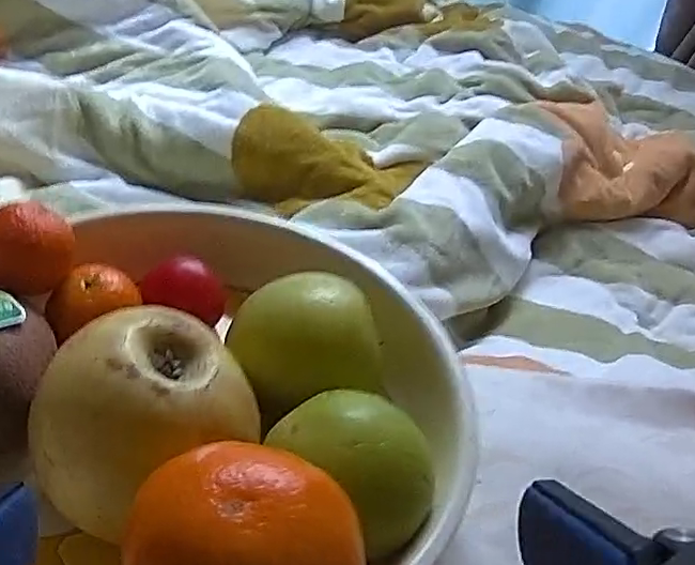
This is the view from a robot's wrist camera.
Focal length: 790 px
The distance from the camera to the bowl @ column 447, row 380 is 26.8 cm.
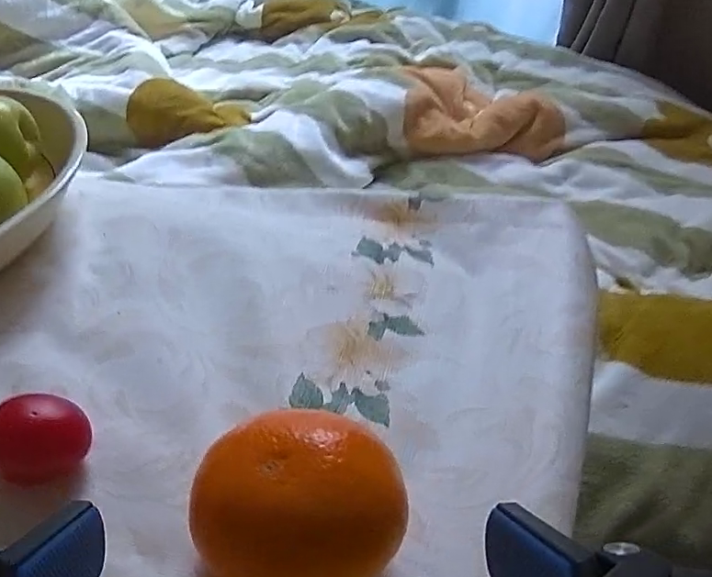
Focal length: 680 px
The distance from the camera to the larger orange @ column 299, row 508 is 13.6 cm.
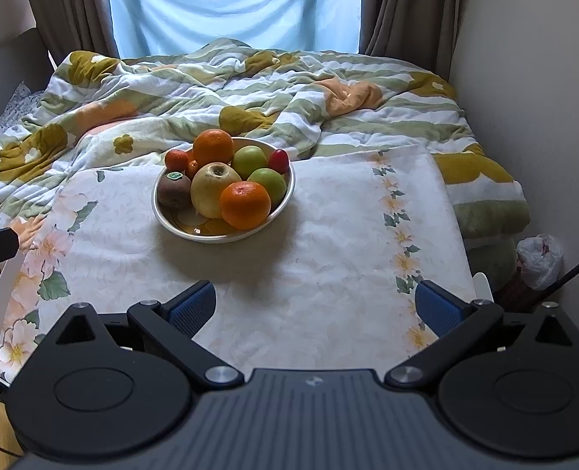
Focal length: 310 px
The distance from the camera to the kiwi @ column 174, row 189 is 38.3 cm.
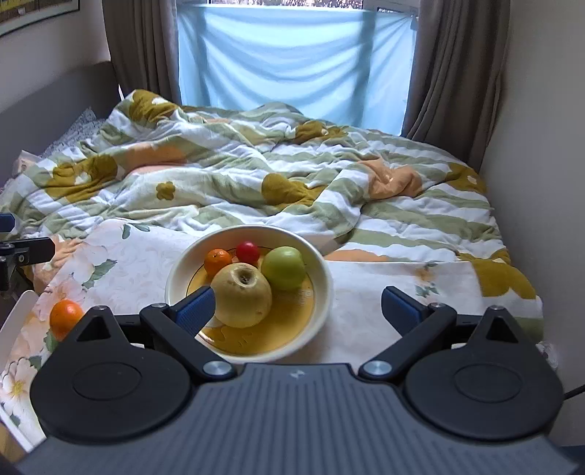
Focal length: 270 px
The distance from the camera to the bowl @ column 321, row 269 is 32.3 cm.
